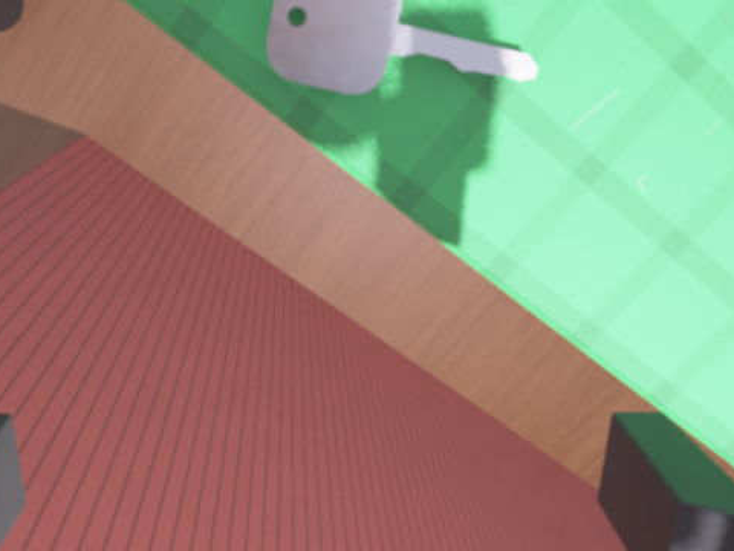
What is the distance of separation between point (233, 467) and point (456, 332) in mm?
645

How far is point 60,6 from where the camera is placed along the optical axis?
92.9 cm

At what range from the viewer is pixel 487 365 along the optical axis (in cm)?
120.8

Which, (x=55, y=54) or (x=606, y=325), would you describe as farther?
(x=55, y=54)

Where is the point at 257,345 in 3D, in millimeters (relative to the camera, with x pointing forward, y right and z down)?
(825, -131, 83)

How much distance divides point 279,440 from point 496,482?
17.11 inches

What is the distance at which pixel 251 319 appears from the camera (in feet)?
2.865

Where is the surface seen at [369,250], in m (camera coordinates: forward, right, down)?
(1.108, 0.003, -0.040)

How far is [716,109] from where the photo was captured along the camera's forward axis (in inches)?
6.52

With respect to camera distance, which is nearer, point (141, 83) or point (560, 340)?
point (141, 83)

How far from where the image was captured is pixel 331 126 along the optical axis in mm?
157

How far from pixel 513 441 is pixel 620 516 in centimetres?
113.8

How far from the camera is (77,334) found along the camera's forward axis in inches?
23.34

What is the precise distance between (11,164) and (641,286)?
3.368 feet

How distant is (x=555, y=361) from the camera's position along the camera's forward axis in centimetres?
122.0

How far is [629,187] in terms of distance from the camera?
170 mm

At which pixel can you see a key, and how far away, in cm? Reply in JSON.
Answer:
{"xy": [366, 43], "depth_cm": 14.8}
